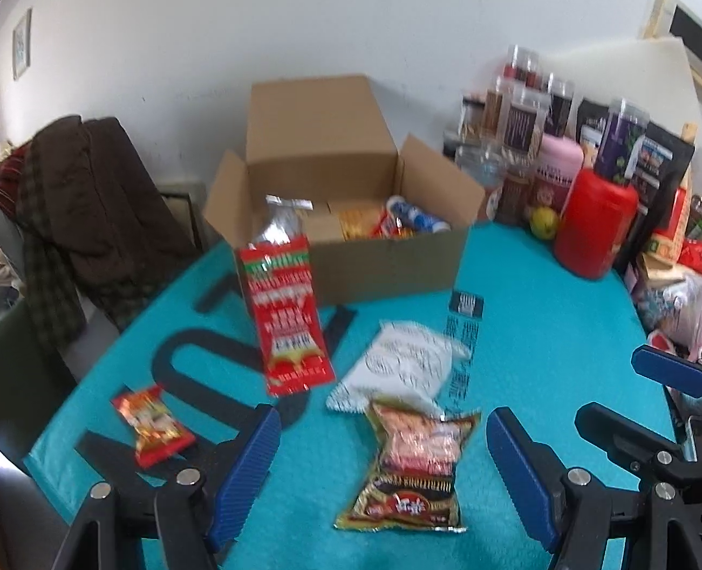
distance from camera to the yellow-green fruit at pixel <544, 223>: 0.45 m
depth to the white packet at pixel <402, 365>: 0.24 m
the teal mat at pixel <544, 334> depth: 0.32 m
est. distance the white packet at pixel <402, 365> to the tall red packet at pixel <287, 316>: 0.11 m
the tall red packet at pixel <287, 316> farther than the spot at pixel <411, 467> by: 0.10 m
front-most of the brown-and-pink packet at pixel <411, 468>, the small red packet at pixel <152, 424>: The brown-and-pink packet
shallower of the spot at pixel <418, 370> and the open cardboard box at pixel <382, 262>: The spot at pixel <418, 370>
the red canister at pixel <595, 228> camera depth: 0.36 m
